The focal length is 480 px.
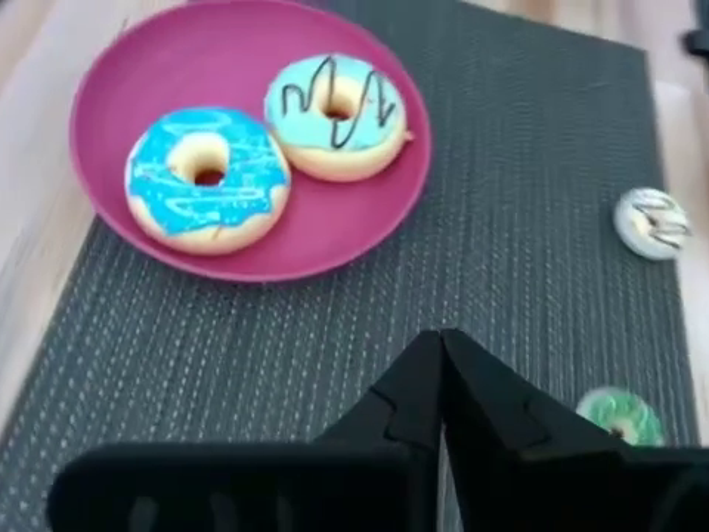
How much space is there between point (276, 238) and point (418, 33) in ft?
0.683

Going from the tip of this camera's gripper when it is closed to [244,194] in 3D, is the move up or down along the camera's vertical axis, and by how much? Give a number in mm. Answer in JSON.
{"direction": "up", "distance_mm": 57}

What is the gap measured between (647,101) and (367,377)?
323 mm

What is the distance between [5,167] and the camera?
0.917ft

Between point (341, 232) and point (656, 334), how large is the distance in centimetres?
20.8

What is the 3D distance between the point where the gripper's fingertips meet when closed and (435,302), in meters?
0.171

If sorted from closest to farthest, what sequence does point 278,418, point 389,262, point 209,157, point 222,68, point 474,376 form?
point 474,376, point 278,418, point 209,157, point 389,262, point 222,68

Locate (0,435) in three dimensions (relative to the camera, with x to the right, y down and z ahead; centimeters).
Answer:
(-15.8, 7.6, 22.8)

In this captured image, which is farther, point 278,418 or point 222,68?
point 222,68

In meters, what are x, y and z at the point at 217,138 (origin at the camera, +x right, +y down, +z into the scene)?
(-0.072, -0.068, 0.262)

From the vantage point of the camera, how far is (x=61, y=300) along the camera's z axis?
0.833ft

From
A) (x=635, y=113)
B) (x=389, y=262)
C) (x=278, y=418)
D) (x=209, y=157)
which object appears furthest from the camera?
(x=635, y=113)

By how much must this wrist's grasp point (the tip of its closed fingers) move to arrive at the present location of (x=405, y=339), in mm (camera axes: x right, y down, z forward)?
(8, 21, 158)

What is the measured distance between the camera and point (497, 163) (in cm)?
32.3

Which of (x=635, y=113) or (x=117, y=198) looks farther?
(x=635, y=113)

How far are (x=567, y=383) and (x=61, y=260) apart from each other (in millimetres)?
284

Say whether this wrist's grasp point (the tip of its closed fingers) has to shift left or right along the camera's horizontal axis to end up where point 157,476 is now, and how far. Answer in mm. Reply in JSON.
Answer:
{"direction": "left", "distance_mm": 35}

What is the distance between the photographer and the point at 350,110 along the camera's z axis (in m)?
0.289

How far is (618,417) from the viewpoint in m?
0.248

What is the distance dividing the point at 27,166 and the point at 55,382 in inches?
4.90

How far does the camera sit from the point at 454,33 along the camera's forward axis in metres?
0.369

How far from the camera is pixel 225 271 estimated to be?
0.822 ft

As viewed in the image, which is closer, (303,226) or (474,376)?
(474,376)

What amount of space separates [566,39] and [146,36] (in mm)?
316

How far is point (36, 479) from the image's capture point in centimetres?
22.2

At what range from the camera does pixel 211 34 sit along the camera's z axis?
0.314 m

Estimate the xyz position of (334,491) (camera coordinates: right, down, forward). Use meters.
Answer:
(-0.001, 0.017, 0.035)
